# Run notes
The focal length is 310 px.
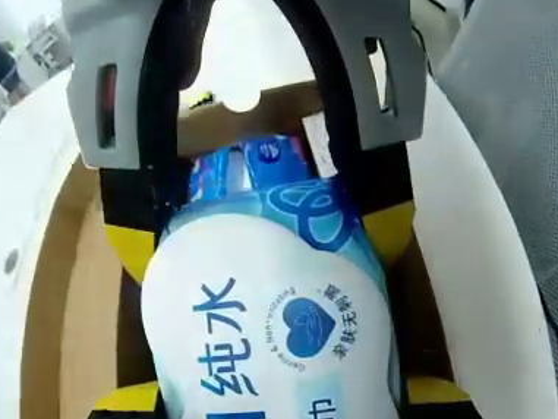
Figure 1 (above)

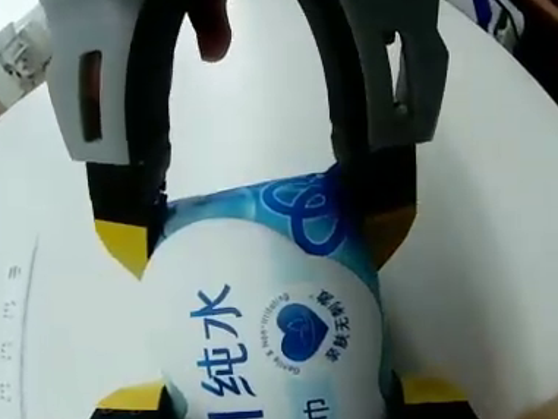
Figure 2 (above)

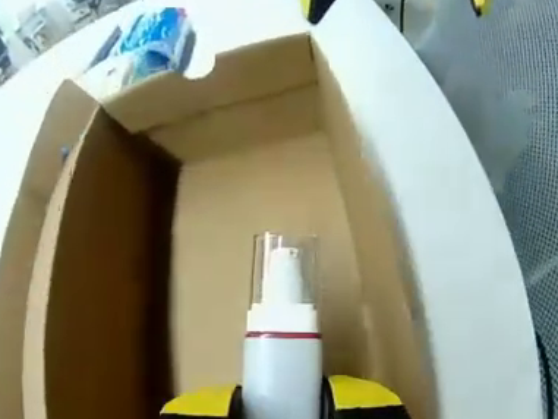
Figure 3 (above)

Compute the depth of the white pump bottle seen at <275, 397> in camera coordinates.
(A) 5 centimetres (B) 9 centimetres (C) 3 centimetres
(B)
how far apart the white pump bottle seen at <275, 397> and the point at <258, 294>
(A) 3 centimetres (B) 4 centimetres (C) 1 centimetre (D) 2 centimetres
(B)
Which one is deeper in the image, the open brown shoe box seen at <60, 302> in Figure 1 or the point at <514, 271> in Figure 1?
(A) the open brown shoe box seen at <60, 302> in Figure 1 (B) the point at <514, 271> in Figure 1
(A)
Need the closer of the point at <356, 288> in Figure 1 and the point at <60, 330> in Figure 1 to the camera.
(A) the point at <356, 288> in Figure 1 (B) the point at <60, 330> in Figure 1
(A)
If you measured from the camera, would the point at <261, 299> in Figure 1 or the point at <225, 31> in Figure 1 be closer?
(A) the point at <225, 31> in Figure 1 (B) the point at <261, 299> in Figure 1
(B)
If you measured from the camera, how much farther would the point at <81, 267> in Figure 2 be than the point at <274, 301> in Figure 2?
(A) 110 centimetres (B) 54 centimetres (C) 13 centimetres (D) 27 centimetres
(C)
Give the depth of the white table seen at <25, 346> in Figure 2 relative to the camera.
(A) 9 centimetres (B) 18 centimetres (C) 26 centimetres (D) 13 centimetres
(B)
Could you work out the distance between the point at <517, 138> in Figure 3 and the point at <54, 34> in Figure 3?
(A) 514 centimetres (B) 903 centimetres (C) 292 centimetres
(A)
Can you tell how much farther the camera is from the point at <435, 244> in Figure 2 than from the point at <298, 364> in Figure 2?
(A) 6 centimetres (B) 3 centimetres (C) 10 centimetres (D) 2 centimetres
(C)
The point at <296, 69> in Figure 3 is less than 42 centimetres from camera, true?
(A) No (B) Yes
(B)
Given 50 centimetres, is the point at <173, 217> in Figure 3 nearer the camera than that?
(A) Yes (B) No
(A)
